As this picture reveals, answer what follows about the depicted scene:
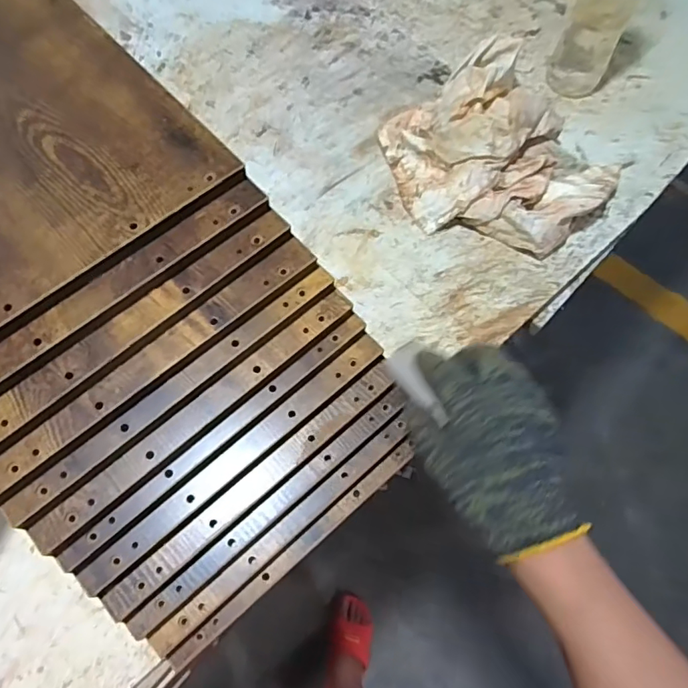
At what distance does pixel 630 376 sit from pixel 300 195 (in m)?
1.340

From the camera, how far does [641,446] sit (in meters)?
1.488

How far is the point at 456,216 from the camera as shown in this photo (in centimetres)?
52.8

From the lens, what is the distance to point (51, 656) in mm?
352

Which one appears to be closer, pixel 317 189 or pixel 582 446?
pixel 317 189

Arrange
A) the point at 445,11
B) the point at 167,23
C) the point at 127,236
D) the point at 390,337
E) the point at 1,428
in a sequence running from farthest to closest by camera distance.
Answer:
the point at 445,11, the point at 167,23, the point at 390,337, the point at 127,236, the point at 1,428

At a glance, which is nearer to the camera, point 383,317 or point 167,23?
point 383,317

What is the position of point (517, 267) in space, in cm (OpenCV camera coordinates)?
(17.1, -7.4, 52.7)

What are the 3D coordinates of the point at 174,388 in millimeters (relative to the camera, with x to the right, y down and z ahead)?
(-119, 31, 346)

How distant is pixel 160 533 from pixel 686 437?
60.94 inches

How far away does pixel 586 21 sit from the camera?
59.8 cm

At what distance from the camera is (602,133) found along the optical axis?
0.629m

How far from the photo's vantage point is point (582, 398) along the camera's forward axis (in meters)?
1.566

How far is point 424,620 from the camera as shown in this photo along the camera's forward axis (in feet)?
3.862

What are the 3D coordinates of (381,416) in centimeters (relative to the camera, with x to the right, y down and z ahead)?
(2.9, 6.0, 41.4)

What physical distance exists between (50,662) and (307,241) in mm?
423

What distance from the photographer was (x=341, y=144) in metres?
0.579

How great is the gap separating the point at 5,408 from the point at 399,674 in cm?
117.7

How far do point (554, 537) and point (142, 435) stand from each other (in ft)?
0.899

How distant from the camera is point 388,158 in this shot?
22.54 inches

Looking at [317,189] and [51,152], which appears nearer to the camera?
[51,152]

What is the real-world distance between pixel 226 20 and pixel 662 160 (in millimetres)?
543

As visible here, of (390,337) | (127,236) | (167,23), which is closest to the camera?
(127,236)
